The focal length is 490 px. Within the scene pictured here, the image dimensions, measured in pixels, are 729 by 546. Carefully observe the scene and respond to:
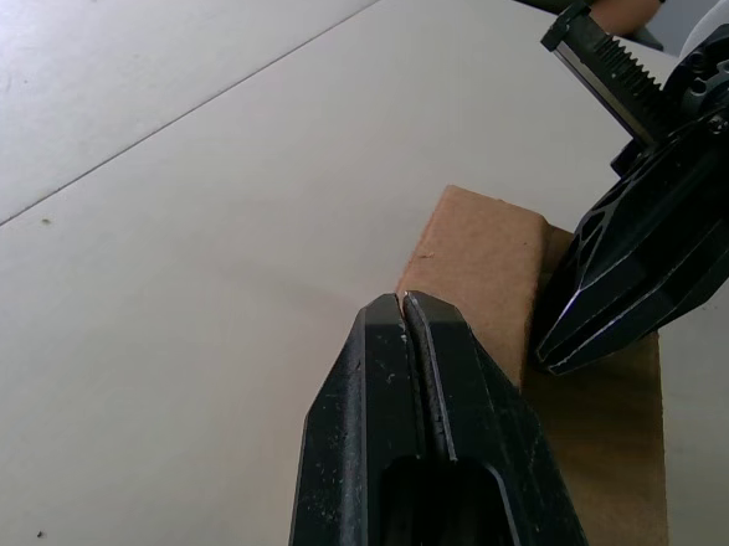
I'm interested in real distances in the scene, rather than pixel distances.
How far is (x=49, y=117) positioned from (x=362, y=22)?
0.25 m

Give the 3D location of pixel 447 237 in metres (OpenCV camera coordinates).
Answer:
(0.021, -0.009, 0.124)

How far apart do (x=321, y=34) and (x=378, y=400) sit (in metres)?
0.39

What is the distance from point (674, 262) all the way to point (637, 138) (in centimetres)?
4.4

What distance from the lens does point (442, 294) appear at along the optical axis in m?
0.11

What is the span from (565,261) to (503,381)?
0.07 m

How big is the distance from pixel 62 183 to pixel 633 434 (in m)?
0.26

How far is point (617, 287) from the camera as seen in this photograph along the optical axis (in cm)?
10.7

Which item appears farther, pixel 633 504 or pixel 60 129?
pixel 60 129

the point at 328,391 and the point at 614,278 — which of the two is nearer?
the point at 328,391

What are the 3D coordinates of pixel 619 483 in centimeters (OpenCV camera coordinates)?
(4.9, 4.1, 9.6)

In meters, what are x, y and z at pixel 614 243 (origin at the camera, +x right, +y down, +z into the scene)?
(0.056, -0.007, 0.110)

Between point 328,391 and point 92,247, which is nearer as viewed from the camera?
point 328,391

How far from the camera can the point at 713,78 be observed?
121 mm

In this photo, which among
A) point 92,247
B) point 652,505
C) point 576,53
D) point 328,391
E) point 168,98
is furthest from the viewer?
point 168,98

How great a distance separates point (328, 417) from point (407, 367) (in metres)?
0.01

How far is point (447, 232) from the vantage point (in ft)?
0.41

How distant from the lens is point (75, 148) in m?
0.26

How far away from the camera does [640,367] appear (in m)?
0.13

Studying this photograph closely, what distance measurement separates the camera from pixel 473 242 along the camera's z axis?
121mm

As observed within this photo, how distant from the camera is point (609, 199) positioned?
0.429 ft

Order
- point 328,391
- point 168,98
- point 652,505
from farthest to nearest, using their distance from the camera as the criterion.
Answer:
point 168,98, point 652,505, point 328,391

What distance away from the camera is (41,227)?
216 mm
